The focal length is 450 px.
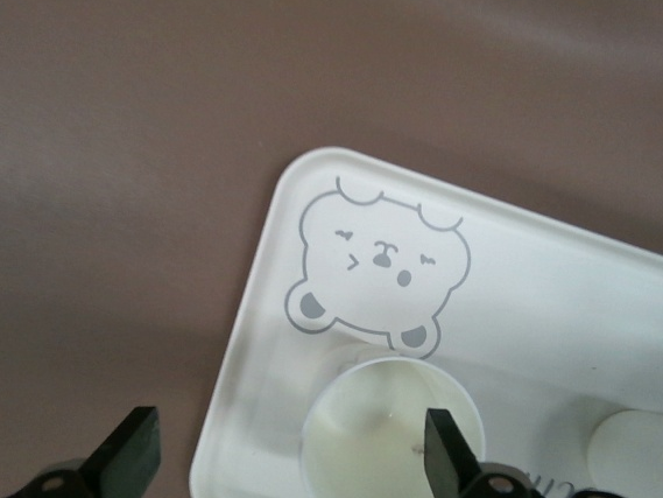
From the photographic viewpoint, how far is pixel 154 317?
24.8 cm

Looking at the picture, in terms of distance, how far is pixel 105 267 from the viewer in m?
0.245

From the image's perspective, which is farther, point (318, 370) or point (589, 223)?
point (589, 223)

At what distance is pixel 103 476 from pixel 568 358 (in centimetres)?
25.8

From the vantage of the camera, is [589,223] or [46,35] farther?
[589,223]

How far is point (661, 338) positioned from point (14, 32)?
1.359ft

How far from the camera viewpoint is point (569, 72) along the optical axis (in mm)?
280

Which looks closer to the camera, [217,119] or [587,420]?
[217,119]

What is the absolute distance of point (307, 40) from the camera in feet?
0.856

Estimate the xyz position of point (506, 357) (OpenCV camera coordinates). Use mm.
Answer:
(104, 65, 268)

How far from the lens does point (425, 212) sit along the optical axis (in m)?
0.263

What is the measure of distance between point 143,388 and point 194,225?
0.312 feet

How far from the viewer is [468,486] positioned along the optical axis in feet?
0.343

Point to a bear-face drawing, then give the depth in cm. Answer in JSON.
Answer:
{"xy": [381, 264], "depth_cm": 26.0}

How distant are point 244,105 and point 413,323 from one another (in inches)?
6.20

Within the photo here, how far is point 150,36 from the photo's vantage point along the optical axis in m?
0.251

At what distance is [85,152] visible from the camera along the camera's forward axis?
24.5 cm

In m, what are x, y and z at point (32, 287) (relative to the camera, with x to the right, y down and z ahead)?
(-0.164, 0.021, 0.240)
